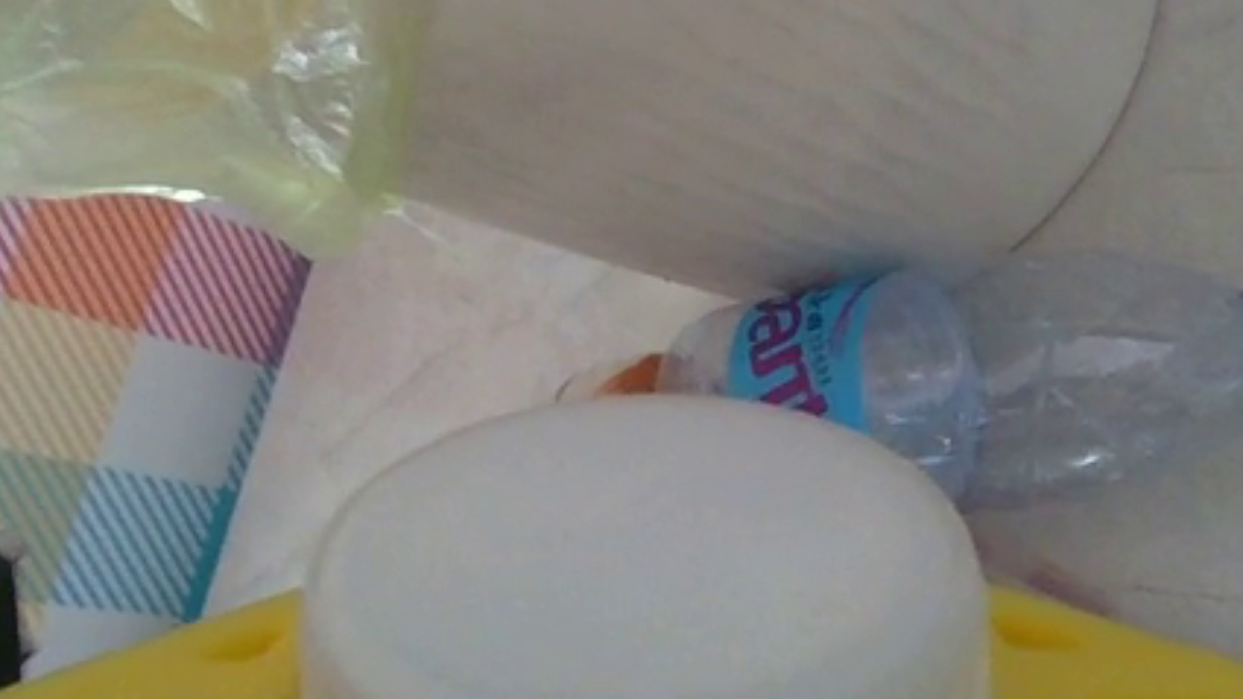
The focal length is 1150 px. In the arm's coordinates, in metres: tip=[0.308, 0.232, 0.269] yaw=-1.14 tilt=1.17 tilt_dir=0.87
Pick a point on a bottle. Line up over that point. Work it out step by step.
Bottle: at (1054, 375)
Where the gripper would land: (633, 639)
Offset right in the picture ~ -0.053 m, ignoring height (the point only appears right of the landing spot because of the viewpoint)
Offset up in the picture ~ 0.096 m
Picture right, in the arm's axes = (cos(yaw), sin(yaw)) = (cos(-1.14), sin(-1.14)) = (0.418, -0.909)
Picture up, in the arm's axes = (-sin(yaw), cos(yaw)) = (0.909, 0.418)
Move = offset right * picture right + offset up * picture up = -0.053 * (0.418, -0.909) + 0.096 * (0.909, 0.418) = (0.065, 0.088) m
Goal = tip + move = (0.308, 0.232) + (0.065, 0.088) = (0.373, 0.320) m
Length of the move = sqrt(0.065**2 + 0.088**2) = 0.109 m
Lined up already (within 0.02 m)? 0.109 >= 0.02, so no
